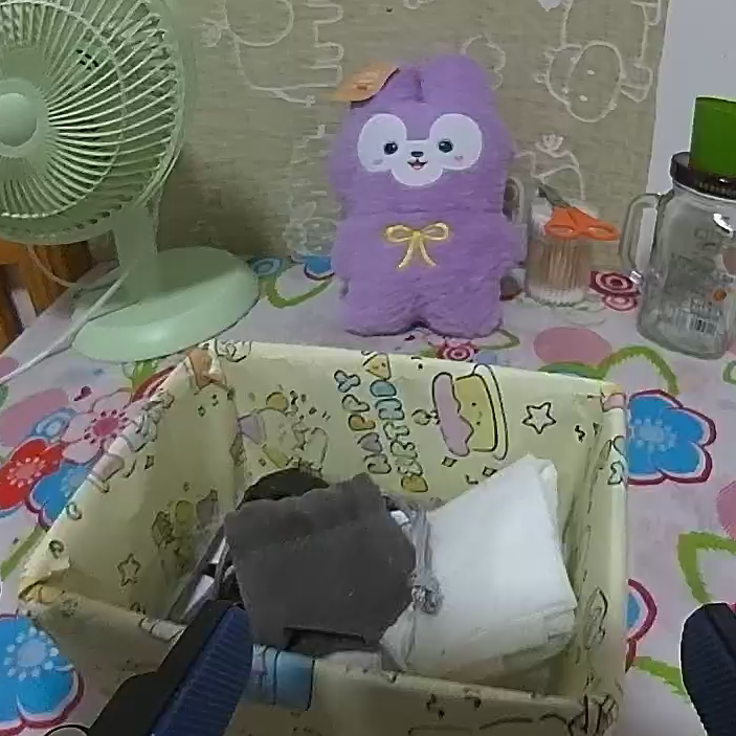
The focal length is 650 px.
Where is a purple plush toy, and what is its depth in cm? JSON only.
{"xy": [419, 215], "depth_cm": 43.2}
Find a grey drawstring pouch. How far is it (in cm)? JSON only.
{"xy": [325, 560], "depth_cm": 22.6}
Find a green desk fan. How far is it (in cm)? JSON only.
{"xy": [52, 120], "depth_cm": 29.1}
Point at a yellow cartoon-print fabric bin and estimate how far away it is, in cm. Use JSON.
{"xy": [471, 728], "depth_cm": 16.1}
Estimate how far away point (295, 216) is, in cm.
56.4
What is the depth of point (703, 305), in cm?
42.8
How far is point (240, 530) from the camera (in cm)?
22.7
